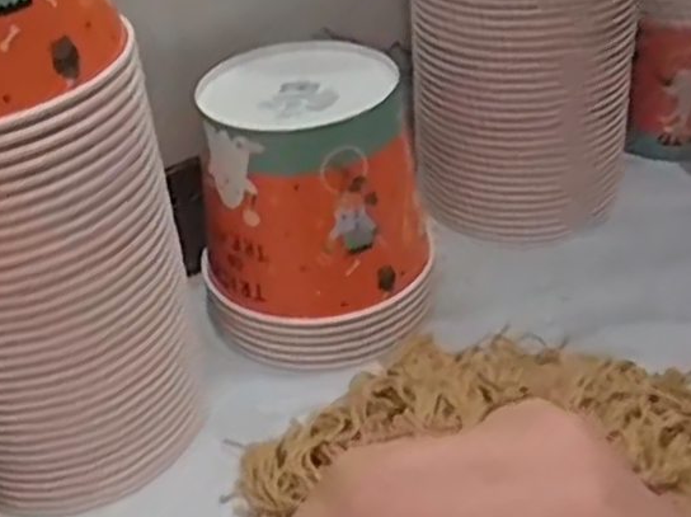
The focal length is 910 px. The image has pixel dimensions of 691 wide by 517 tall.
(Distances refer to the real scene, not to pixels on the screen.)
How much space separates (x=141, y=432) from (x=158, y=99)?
0.335 metres

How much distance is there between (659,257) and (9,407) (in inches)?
18.38

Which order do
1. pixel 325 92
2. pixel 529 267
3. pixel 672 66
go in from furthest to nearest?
pixel 672 66 > pixel 529 267 > pixel 325 92

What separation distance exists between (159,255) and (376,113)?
0.158 metres

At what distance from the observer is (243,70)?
607 mm

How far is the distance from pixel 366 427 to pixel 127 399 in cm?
13.5

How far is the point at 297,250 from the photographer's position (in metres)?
0.573

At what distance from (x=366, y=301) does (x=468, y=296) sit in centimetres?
9.7

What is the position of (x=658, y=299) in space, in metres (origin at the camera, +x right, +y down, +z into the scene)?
(0.219, 0.028, 0.643)

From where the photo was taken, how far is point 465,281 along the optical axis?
669 millimetres

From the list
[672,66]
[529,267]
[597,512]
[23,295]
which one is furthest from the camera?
[672,66]

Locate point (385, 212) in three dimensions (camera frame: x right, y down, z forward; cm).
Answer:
(2.5, -2.9, 57.4)

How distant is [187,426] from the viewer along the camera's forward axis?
554 mm

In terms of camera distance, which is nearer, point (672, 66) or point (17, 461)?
point (17, 461)

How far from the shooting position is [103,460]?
523mm

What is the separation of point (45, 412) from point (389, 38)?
39.3 centimetres

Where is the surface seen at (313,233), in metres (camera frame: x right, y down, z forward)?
(-0.020, -0.016, 0.565)

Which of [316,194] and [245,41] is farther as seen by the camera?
[245,41]

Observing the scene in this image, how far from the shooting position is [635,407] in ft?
1.648

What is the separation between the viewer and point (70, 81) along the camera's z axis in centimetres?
41.5

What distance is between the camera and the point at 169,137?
77.5cm

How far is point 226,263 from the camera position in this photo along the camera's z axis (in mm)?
596

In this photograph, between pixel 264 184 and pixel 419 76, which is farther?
pixel 419 76
